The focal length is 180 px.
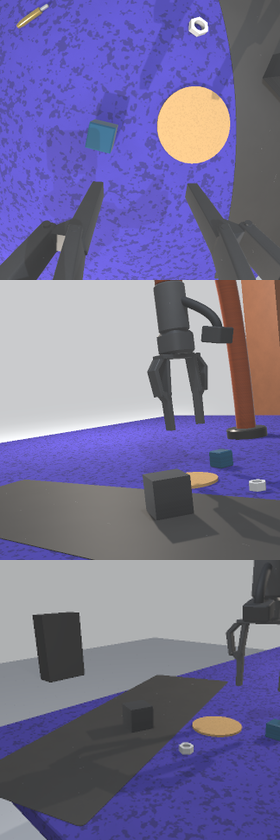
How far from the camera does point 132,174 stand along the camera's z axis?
20.3cm

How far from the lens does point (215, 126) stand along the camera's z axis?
18.9 cm

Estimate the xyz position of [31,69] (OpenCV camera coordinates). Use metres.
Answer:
(-0.127, -0.083, 0.173)

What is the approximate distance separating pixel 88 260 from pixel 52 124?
8.53 inches

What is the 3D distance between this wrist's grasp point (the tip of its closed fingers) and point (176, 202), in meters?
0.100

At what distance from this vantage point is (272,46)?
0.558 ft

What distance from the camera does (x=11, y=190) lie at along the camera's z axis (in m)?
0.205

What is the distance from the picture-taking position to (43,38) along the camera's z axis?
0.165 m

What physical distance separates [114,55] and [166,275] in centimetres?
34.2

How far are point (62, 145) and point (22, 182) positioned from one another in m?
0.088

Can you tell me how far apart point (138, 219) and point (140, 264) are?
3.78 inches

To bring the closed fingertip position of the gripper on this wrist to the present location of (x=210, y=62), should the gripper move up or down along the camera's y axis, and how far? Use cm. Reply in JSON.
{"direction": "up", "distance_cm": 12.5}

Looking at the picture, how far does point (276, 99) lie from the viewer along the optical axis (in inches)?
7.32

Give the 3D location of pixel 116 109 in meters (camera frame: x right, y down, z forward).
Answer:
(-0.025, -0.032, 0.186)

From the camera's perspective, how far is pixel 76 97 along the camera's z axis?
0.182 m

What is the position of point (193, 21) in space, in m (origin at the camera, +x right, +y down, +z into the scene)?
(0.058, -0.127, 0.157)

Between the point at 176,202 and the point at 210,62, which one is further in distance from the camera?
the point at 176,202

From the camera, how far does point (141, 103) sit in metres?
0.186

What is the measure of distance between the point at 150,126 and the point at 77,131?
0.080 metres

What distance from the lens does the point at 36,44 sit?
166 millimetres

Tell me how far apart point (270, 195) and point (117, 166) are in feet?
0.770
